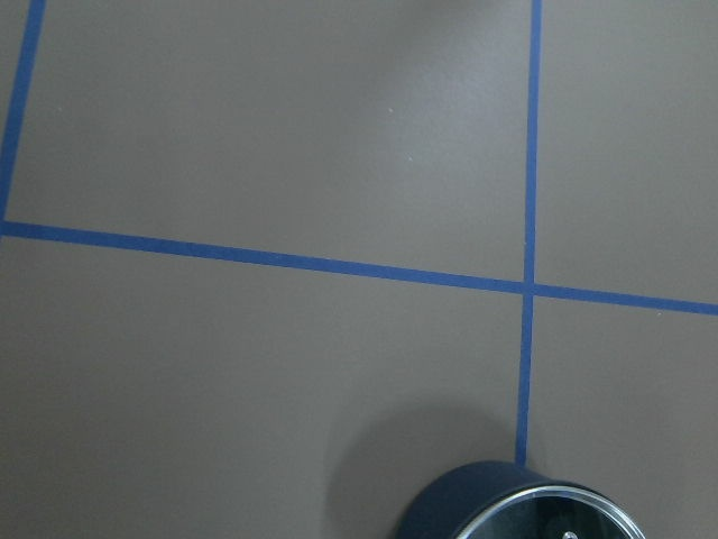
From this vantage point, how far off is the spot at pixel (465, 442)? Give it in centimeters. A rough figure will do. Return JSON. Answer: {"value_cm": 41}
As seen in the photo, which lies farther from the camera: the spot at pixel (614, 336) or the spot at pixel (150, 387)? Return JSON. Answer: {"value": "spot at pixel (614, 336)"}
How far is the spot at pixel (465, 442) located from the spot at pixel (650, 322)? Give it in centimeters. A rough figure will do. Return JSON. Answer: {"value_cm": 20}
Give me the direct distance from the spot at pixel (416, 292) to the spot at pixel (150, 387). Give it in centimeters. A rough figure will do. Return JSON. Answer: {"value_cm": 21}
